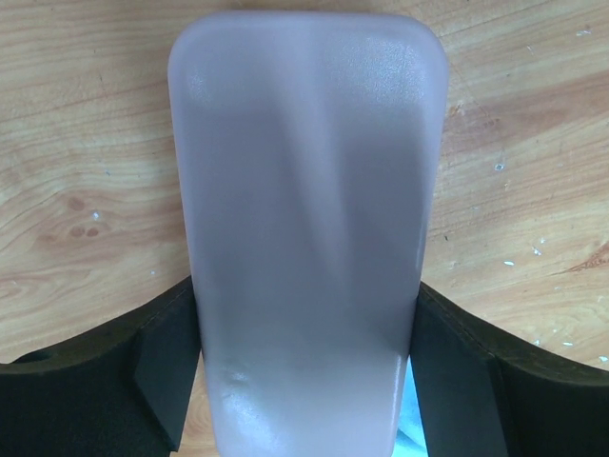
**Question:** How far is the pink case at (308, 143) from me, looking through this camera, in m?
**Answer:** Roughly 0.101 metres.

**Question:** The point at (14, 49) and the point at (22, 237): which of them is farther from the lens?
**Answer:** The point at (22, 237).

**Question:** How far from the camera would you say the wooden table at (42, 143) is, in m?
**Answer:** Roughly 0.132 metres.

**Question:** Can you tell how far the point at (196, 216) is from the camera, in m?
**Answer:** Roughly 0.109 metres.

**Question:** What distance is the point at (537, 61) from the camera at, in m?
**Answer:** Roughly 0.125 metres.

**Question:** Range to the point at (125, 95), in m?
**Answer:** Roughly 0.126 metres.

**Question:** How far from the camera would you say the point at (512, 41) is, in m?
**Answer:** Roughly 0.122 metres.

